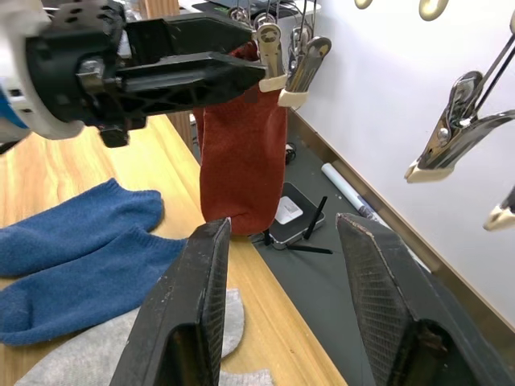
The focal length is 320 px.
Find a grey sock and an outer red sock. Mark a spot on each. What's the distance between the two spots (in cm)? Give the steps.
Grey sock: at (84, 361), depth ≈ 25.9 cm
Outer red sock: at (242, 169), depth ≈ 31.5 cm
Offset in the image plane ≈ 20.7 cm
Depth offset = 31.5 - 25.9 = 5.6 cm
Distance = √(offset in the image plane² + depth offset²) = √(20.7² + 5.6²) = 21.4 cm
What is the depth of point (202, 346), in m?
0.062
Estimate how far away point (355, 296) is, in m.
0.089
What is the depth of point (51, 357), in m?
0.262
